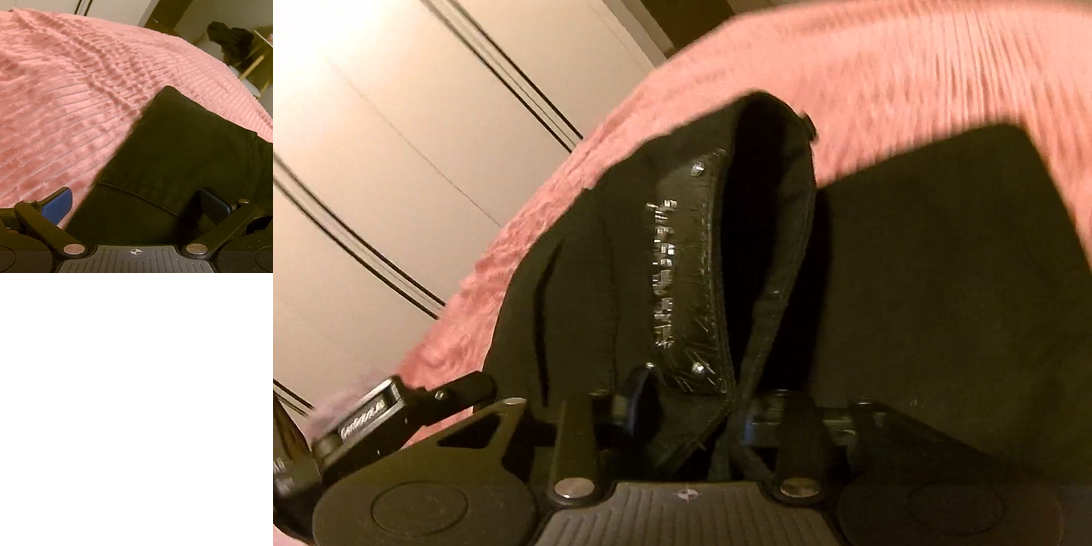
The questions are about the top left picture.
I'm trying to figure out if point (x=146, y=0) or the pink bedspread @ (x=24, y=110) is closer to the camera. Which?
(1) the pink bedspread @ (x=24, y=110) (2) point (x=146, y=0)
1
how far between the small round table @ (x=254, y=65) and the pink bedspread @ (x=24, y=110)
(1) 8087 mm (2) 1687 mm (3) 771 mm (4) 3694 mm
2
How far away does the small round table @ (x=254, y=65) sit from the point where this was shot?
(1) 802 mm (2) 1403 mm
2
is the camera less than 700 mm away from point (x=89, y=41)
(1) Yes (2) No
1
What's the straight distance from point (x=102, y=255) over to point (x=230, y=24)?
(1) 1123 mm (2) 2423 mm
2
